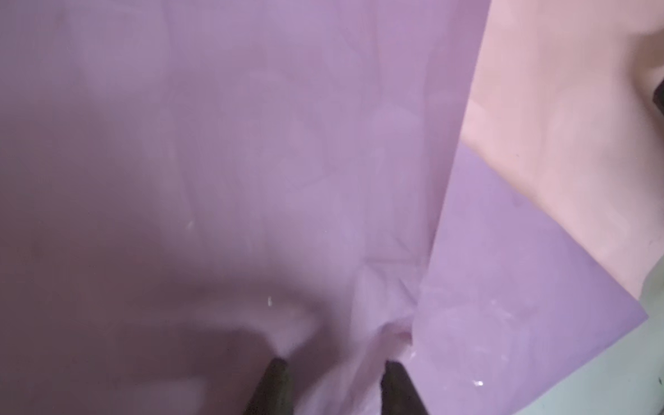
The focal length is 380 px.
**Between the point at [522, 123] and the lilac sheet @ [209, 67], which is nearer the lens?**
lilac sheet @ [209, 67]

**Is the point at [17, 33] or is the point at [659, 336] the farther one from the camera?**
point at [659, 336]

**Please determine how far apart the lilac sheet @ [209, 67] and the point at [17, 33] are. [centimetres] Roughly is fine. Number only.**
3

**Which one is closer up, the point at [44, 256] or the point at [553, 311]?**
point at [44, 256]

**Estimate how far from the lens the point at [140, 162] is. [centimetres] Roughly is fine. Number only.**
8

**What's the distance from my viewpoint to the point at [421, 92]? [centimetres] Roughly is fine. Number only.**
10

**need distance the point at [140, 162] to the point at [522, 123]
[centimetres] Roughly is fine. Number only.**
12

**how far is the point at [44, 256] from the point at [659, 336] in real life
[centimetres] Roughly is fine. Number only.**
34

